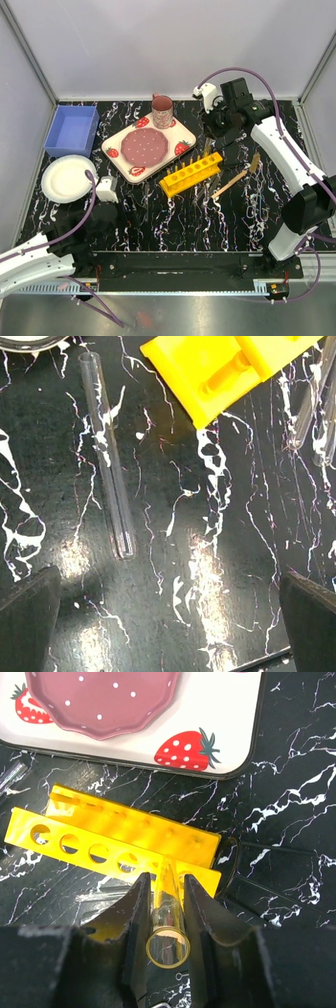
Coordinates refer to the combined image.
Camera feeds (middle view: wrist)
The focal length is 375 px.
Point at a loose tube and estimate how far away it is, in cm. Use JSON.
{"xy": [108, 452], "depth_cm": 27.2}
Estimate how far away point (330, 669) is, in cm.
10.4
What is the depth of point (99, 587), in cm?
26.2
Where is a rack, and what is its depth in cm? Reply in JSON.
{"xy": [252, 347], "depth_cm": 22.3}
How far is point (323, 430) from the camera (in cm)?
37.2
